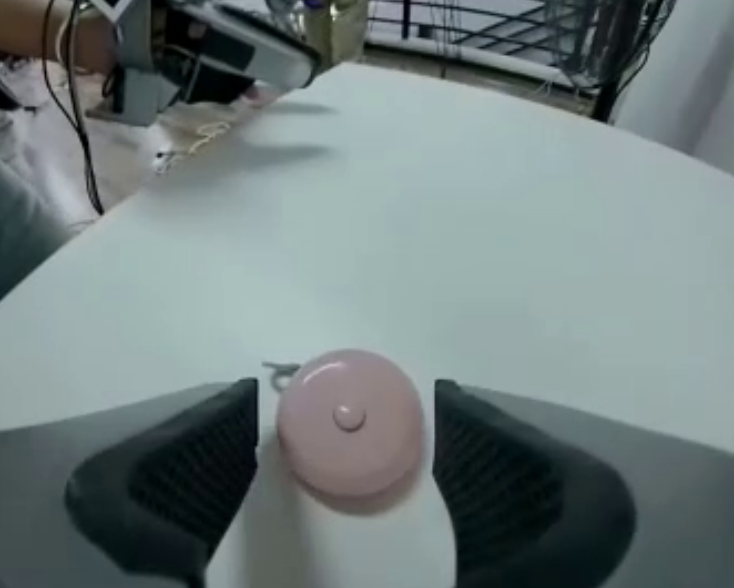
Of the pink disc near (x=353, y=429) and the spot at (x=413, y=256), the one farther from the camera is the spot at (x=413, y=256).
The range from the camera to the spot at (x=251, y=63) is 18.3 centimetres.
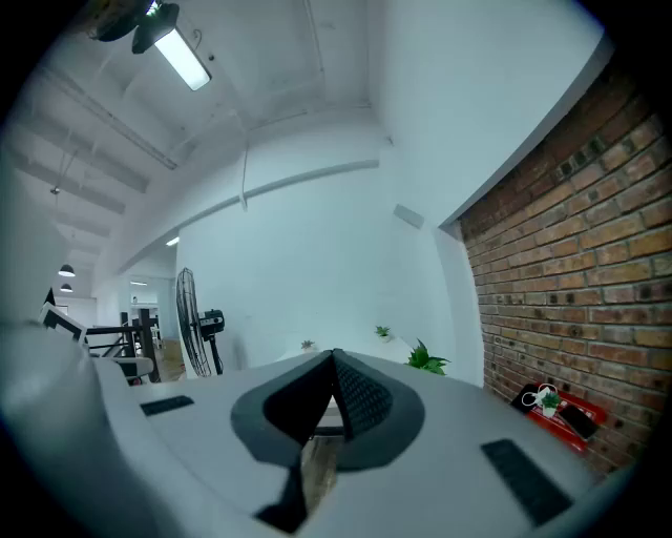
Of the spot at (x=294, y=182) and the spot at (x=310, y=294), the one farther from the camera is the spot at (x=294, y=182).
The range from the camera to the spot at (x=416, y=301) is 98.7 centimetres.
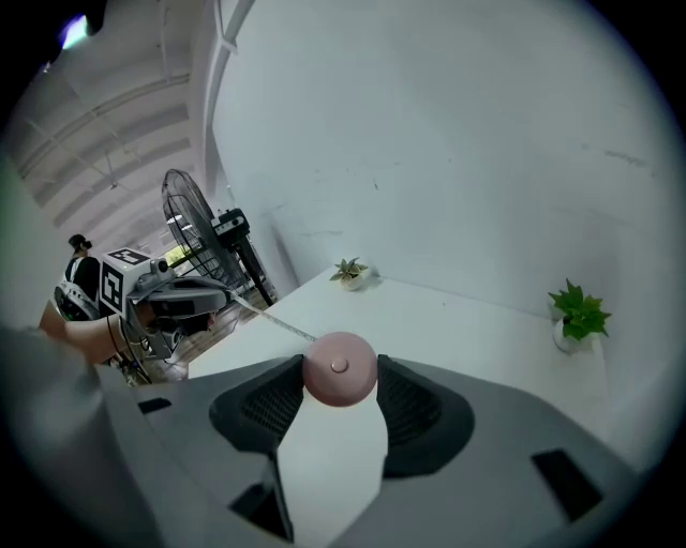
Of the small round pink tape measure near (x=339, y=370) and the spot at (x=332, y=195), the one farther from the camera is the spot at (x=332, y=195).
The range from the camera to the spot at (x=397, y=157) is 27.2 centimetres.
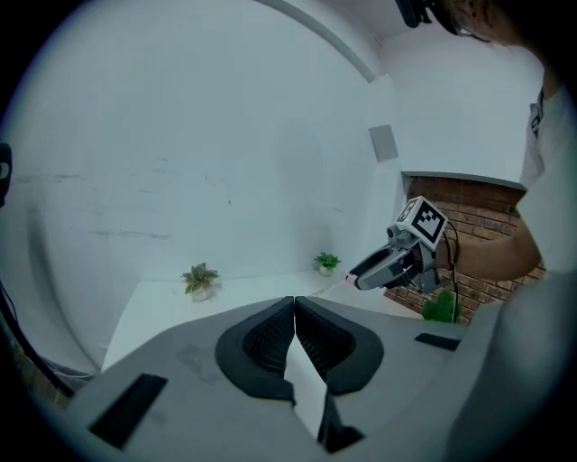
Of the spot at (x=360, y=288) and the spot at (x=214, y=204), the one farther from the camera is the spot at (x=214, y=204).
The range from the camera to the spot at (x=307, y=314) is 8.2 centimetres.
